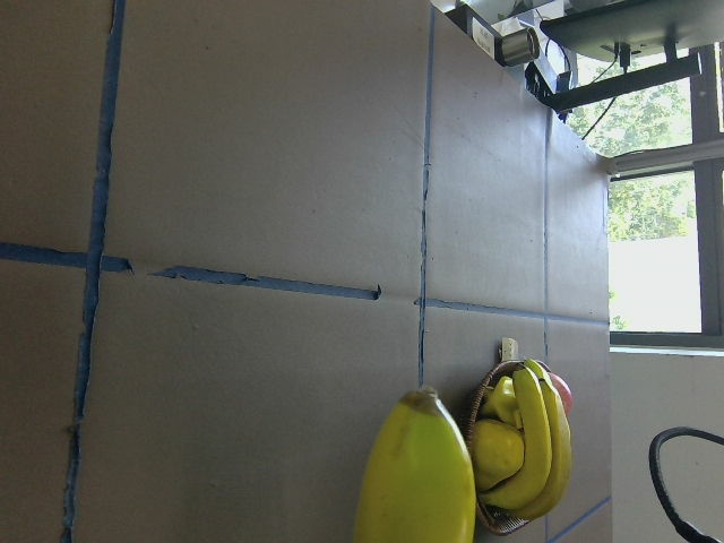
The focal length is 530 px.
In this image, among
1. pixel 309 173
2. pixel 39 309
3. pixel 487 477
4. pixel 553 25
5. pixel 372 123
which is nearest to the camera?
pixel 39 309

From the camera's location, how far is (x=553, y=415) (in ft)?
2.264

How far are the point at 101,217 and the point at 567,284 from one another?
2.984 ft

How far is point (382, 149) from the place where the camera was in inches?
23.78

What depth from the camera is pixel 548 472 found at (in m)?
0.649

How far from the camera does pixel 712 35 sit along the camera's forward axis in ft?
3.297

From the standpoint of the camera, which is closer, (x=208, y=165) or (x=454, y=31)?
(x=208, y=165)

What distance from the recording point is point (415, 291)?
0.641 meters

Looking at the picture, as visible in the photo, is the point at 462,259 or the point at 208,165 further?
the point at 462,259

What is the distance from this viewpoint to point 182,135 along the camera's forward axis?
0.408 m

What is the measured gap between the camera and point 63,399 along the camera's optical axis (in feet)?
1.096

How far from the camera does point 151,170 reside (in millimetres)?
387

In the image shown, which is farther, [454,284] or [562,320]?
[562,320]

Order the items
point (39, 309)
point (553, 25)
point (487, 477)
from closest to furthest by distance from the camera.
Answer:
point (39, 309) → point (487, 477) → point (553, 25)

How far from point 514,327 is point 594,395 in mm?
434

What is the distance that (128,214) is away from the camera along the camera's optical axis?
37.2 centimetres

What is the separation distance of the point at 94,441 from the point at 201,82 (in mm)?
281

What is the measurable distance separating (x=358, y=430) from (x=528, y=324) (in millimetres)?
461

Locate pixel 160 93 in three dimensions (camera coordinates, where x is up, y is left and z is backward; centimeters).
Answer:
(13.6, 15.2, -39.4)

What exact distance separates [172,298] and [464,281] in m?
0.444

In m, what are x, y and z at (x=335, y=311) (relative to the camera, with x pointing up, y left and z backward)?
(-0.038, 0.027, -0.531)

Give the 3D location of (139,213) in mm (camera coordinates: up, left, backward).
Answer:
(44, 160, -379)

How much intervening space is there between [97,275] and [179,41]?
0.194 metres
